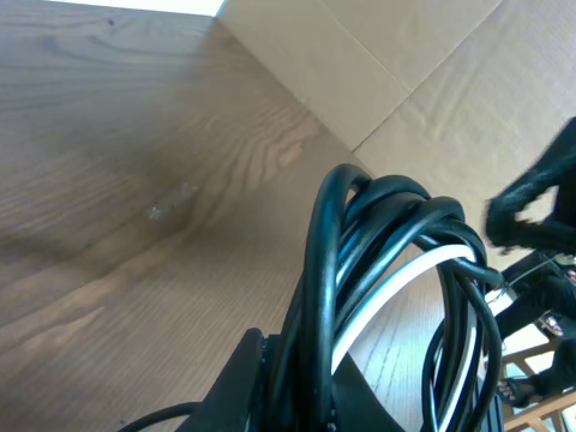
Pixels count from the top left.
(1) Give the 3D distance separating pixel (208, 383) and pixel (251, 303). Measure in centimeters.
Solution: Roughly 9.7 cm
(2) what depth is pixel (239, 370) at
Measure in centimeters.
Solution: Roughly 7.3 cm
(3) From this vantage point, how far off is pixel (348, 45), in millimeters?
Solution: Roughly 761 mm
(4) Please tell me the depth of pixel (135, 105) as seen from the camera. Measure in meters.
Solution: Roughly 0.473 m
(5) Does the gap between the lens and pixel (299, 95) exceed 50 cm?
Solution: Yep
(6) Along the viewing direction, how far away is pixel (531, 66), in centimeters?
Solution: Roughly 67.0 cm
